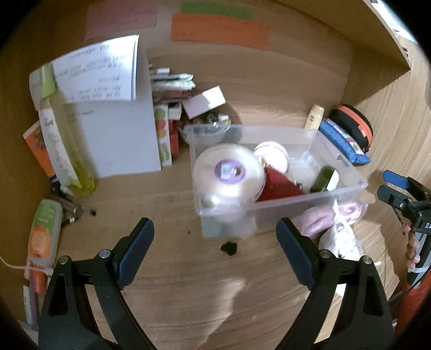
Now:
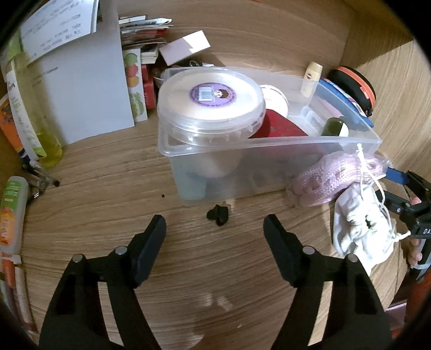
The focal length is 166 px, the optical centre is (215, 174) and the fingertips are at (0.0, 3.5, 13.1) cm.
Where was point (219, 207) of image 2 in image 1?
[230, 243]
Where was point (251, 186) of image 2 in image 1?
[254, 229]
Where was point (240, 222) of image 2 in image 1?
[246, 253]
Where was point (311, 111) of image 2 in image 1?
[310, 156]
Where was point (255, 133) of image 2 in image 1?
[257, 199]
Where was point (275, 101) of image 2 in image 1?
[276, 158]
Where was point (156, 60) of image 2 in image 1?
[180, 115]
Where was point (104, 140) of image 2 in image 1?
[134, 179]
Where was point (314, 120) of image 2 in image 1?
[312, 164]
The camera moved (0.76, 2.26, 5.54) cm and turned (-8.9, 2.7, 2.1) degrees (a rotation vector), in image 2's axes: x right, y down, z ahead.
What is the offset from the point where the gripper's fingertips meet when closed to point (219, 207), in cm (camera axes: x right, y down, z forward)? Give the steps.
Match in image 1: (230, 243)
Lens distortion: small
Without the rotation = (230, 243) rotated by (8.9, -2.7, -2.1) degrees = (224, 214)
Parallax in y = 214 - 207 = 7 px, too small to triangulate
Depth by eye ≈ 13.9 cm
Right of the camera = (x - centre x) · depth / focal length = (219 - 215) · 13.9 / 166 = 0.3 cm
Down from the camera = (y - centre y) · depth / focal length = (207 - 174) · 13.9 / 166 = 2.8 cm
Offset = (right, down, depth) - fingertips = (0.3, 2.8, 13.9) - (0.0, 3.5, 13.1) = (0.3, -0.7, 0.8) cm
Is that point where the fingertips would close? maybe
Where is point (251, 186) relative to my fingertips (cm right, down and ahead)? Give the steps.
Match in image 1: (254, 229)
Lens distortion: too large to triangulate
Depth by eye ≈ 14.3 cm
Right of the camera = (x - centre x) · depth / focal length = (251 - 215) · 14.3 / 166 = 3.1 cm
Down from the camera = (y - centre y) · depth / focal length = (186 - 174) · 14.3 / 166 = 1.0 cm
Offset = (right, down, depth) - fingertips = (3.1, 1.0, 14.3) - (0.0, 3.5, 13.1) = (3.1, -2.5, 1.2) cm
Is that point where the fingertips would close? no
